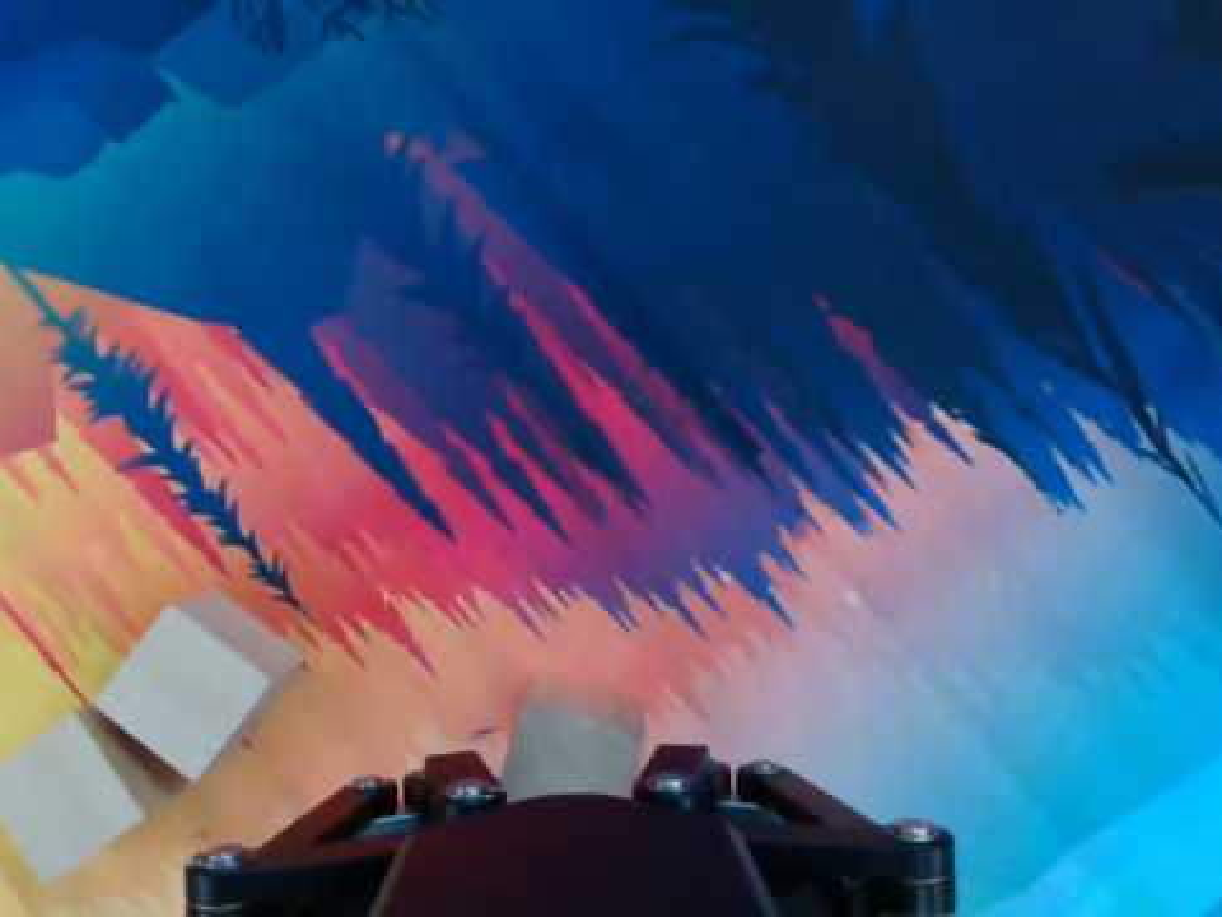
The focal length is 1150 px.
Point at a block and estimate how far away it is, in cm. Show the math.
Pixel: (207, 671)
Endpoints: (147, 748), (250, 615)
Span in the image = √((250 − 147)² + (748 − 615)²) = 168 px
Physical span ≈ 3.9 cm
Distance from the camera = focal length × physical span ÷ span in the image = 1150 × 3.9 ÷ 168 = 26.7 cm
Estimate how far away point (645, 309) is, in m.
0.289
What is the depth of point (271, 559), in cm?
29.6
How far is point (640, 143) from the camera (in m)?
0.288
